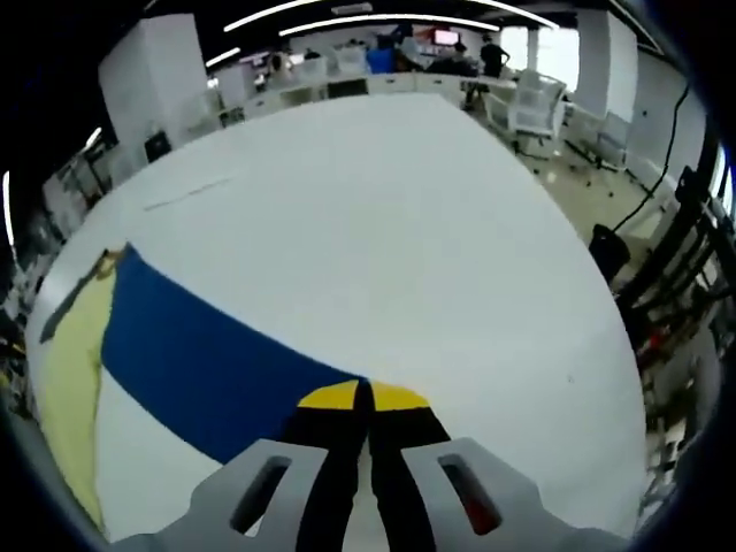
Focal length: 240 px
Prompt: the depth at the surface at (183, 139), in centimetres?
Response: Its depth is about 187 cm.

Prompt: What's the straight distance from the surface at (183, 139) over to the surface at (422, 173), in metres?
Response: I'd say 3.01 m.

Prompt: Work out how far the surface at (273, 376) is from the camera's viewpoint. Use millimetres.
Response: It's about 136 mm away.

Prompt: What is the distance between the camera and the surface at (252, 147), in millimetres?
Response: 455 mm.

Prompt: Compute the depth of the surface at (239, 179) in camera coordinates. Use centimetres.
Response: The camera is 34 cm from the surface at (239, 179).

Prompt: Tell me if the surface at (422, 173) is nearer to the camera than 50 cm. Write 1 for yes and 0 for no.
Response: 1

